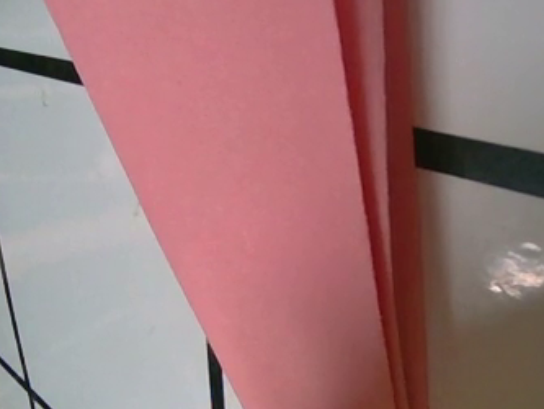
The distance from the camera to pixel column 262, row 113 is 0.077 meters.
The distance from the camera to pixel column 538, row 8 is 0.054 meters.
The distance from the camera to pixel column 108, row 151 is 0.117 meters.
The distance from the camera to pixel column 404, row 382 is 0.075 meters.
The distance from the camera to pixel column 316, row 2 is 0.067 meters.
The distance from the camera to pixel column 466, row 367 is 0.067 meters.
